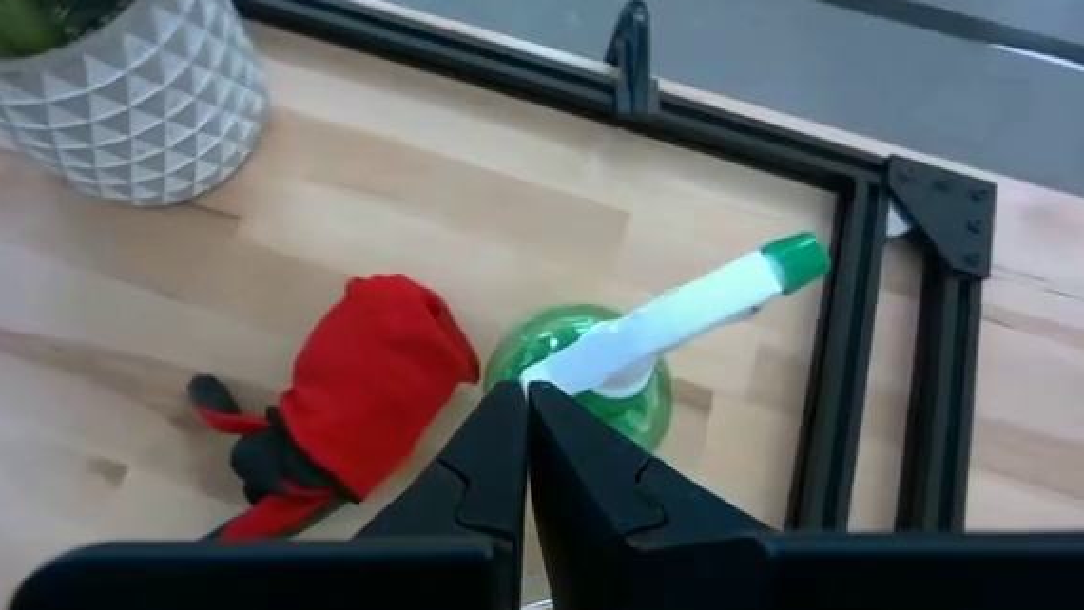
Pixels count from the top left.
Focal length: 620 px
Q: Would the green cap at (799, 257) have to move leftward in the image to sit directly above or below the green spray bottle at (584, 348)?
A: yes
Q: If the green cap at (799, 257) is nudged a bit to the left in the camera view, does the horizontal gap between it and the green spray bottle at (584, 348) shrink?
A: yes
